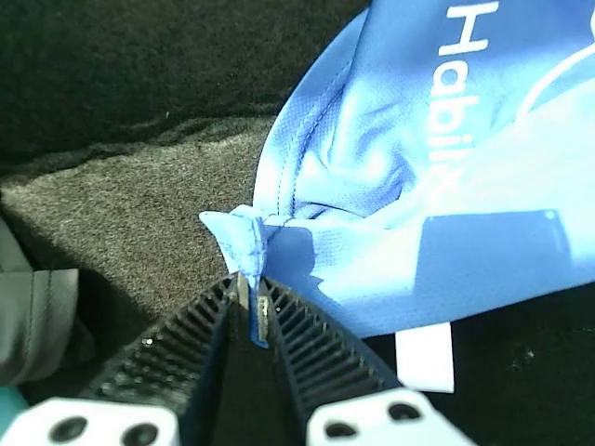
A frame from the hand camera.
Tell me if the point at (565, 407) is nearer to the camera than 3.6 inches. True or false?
false
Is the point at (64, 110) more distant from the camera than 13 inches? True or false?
false
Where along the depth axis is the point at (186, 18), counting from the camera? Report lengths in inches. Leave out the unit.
6.7
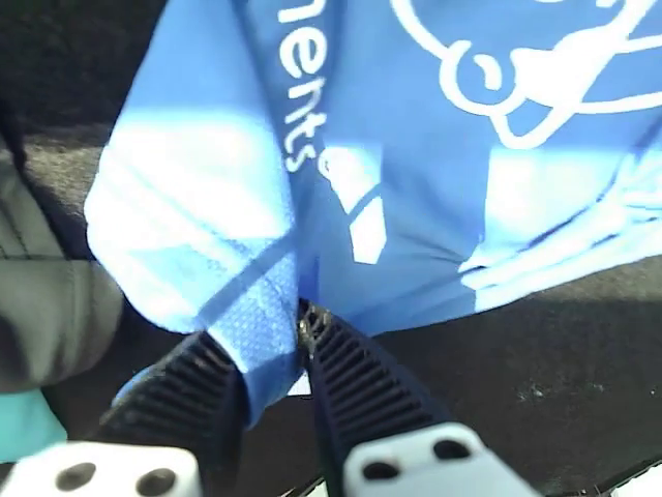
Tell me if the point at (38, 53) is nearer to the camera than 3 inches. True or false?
false
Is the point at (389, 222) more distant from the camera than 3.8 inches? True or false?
true
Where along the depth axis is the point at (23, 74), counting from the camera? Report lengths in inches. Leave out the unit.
5.6
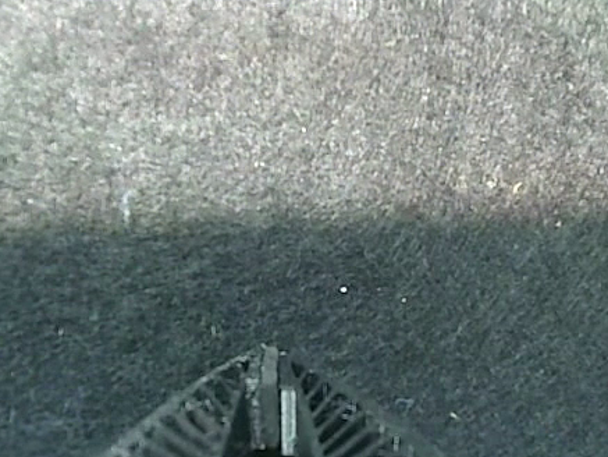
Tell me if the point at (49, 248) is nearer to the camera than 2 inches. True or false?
false
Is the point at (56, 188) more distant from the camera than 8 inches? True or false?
false
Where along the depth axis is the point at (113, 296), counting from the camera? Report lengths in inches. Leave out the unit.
4.7
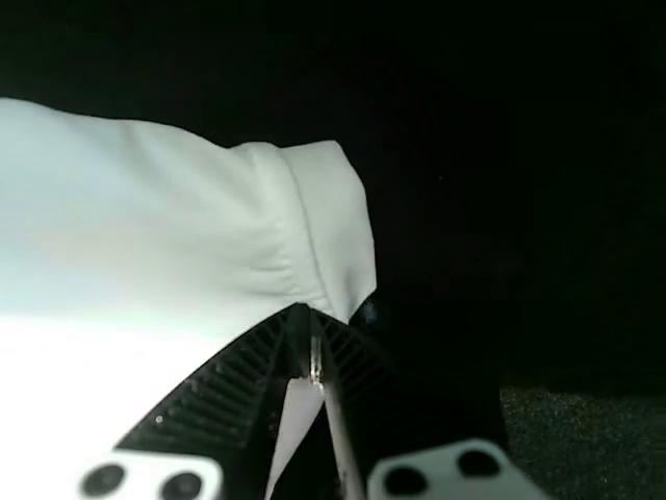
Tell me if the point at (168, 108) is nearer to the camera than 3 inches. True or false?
false
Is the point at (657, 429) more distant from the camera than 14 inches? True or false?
false
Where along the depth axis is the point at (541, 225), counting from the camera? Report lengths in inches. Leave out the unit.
5.5
